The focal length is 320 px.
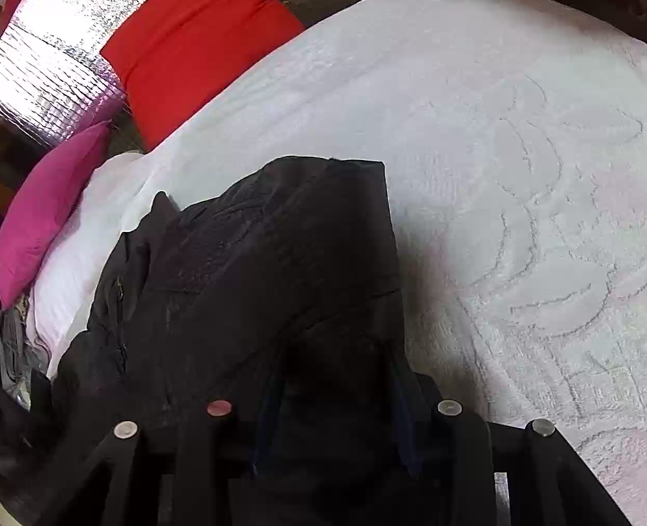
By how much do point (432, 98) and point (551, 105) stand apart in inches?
3.30

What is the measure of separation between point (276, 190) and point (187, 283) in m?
0.089

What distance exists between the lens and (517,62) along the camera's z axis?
169 mm

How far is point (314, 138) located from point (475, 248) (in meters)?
0.155

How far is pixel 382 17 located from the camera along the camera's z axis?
29.9 centimetres

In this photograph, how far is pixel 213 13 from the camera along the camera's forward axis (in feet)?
1.421

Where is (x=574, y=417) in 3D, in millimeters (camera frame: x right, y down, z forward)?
(93, 58, 81)

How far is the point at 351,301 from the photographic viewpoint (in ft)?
0.392

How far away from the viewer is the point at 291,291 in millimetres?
123

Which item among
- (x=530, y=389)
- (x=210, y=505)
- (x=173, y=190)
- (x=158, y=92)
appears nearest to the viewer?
(x=210, y=505)

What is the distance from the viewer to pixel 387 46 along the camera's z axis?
25.8 cm

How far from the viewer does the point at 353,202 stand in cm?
13.2

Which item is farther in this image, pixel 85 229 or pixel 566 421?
pixel 85 229

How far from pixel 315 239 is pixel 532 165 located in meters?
0.118

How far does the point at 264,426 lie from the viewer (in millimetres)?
81

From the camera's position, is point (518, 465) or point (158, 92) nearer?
point (518, 465)

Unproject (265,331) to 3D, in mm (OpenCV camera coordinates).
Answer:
(-23, 27, 122)

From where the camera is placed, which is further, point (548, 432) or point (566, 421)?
point (566, 421)

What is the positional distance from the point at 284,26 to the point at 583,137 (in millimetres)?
508

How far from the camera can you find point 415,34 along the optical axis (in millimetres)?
247

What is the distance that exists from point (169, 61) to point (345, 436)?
0.660 m

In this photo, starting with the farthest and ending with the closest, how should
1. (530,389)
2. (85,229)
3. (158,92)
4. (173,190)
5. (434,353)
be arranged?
(158,92) > (85,229) > (173,190) > (434,353) > (530,389)

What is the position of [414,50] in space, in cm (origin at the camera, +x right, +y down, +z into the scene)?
(8.0, -19.0, 23.3)
